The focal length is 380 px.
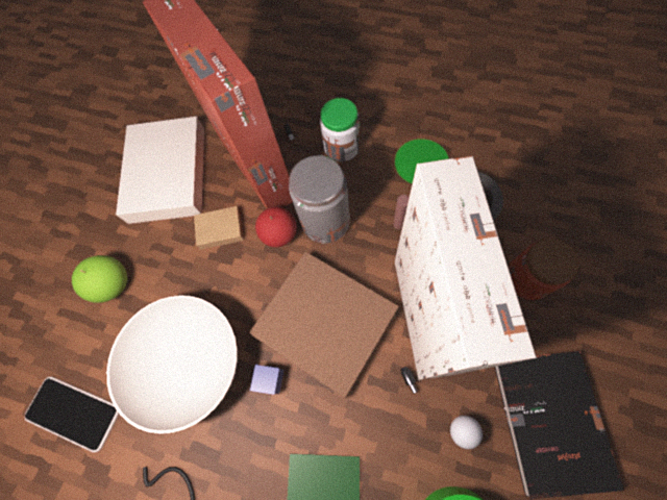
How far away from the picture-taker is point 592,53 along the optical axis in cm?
78.5

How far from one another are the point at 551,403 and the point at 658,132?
1.802ft

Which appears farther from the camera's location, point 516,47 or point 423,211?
point 516,47

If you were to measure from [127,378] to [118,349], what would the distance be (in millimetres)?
48

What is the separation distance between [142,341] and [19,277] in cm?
30.5

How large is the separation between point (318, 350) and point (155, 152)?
48.7 cm

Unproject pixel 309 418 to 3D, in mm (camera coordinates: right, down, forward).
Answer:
(-37, 257, 582)

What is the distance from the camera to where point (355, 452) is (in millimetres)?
561

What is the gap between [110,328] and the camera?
2.152ft

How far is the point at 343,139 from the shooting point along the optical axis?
2.193 feet

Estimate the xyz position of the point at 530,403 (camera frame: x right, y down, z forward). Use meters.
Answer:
(0.285, 0.222, 0.551)

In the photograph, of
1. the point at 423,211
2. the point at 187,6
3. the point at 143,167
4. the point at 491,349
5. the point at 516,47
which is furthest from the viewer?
the point at 516,47

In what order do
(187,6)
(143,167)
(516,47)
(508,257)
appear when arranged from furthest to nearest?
1. (516,47)
2. (143,167)
3. (508,257)
4. (187,6)

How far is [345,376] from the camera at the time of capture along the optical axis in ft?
1.883

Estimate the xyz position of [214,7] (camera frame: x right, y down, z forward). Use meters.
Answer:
(-0.287, -0.583, 0.918)

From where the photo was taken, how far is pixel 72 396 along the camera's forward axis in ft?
2.009

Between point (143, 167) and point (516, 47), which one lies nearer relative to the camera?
point (143, 167)

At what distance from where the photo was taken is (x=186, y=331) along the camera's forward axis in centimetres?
63.6

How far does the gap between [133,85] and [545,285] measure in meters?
0.908

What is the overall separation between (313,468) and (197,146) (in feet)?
1.963

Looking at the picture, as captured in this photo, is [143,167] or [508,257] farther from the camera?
[143,167]

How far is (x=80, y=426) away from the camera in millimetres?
595

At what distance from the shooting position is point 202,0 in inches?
36.64
